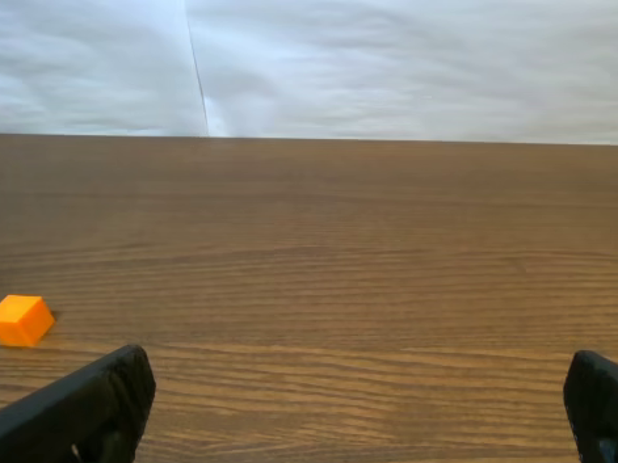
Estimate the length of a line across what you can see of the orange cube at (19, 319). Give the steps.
Physical size ≈ 3.9 cm
Edges: (2, 300), (38, 339)
Apparent size = sqrt((38 - 2)^2 + (339 - 300)^2) = 53 px
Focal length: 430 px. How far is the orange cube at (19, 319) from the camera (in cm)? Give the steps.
Distance = focal length * physical size / apparent size = 430 * 3.9 / 53 = 31.6 cm
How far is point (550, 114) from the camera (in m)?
0.58
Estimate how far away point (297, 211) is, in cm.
46.2
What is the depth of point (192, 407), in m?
0.27
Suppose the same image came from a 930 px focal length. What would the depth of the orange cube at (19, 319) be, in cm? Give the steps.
Distance = focal length * physical size / apparent size = 930 * 3.9 / 53 = 68.4 cm
